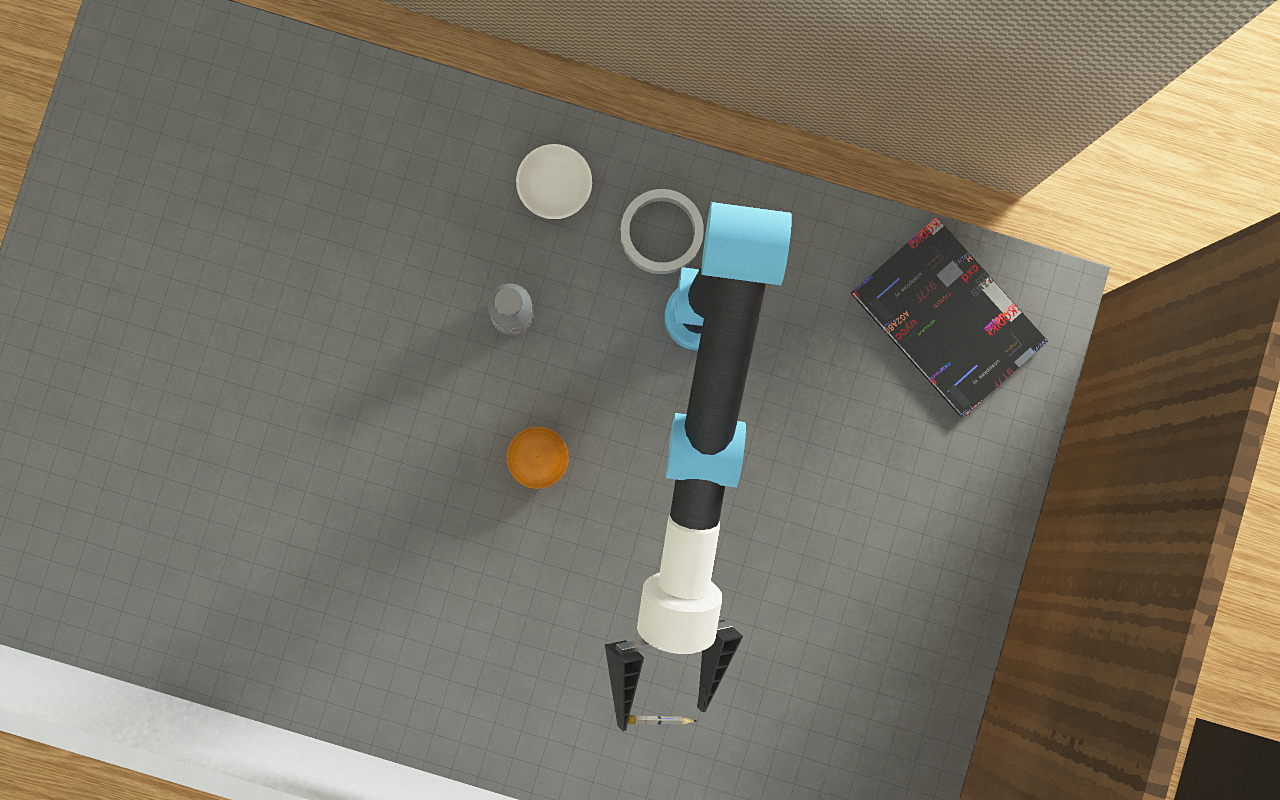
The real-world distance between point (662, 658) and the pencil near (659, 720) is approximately 0.34 m.
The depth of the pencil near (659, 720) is 1.81 m.
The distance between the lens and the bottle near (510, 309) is 2.05 m.
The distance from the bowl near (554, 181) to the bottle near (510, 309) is 0.20 m.
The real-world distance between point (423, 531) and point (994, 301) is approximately 0.71 m.
